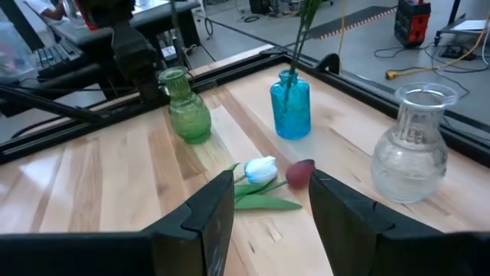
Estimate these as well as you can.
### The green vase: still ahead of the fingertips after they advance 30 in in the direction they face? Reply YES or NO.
NO

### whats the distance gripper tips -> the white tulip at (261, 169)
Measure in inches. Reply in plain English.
The white tulip at (261, 169) lies roughly 9.0 in from the fingertips.

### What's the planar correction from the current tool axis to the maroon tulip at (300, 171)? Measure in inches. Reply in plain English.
The in-plane displacement from the gripper axis to the maroon tulip at (300, 171) amounts to 2.3 in right and 3.9 in down.

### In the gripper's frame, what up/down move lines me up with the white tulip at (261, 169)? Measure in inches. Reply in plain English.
In gripper coordinates, the vertical correction needed to align with the white tulip at (261, 169) is 4.0 in down.

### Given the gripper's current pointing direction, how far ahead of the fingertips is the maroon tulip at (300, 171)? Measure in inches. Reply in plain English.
The forward offset of the maroon tulip at (300, 171) from the gripper's fingertips along the gripper's pointing direction is 7.8 in.

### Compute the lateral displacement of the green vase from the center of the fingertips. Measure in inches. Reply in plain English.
The side offset from the fingertips to the green vase works out to 4.6 in left.

